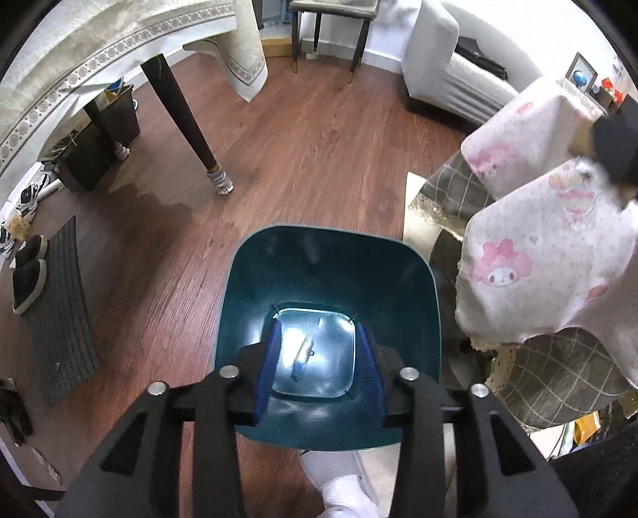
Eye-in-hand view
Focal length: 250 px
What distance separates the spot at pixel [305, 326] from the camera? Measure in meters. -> The depth is 0.494 m.
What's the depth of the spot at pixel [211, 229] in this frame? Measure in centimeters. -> 57.2 cm.
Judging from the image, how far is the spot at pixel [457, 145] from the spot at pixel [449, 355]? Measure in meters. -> That's roughly 0.941 m.
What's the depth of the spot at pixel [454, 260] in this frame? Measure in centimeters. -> 43.4 cm from the camera.
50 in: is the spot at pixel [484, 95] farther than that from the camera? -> no
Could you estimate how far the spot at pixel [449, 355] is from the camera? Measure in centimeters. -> 37.7 cm or so.
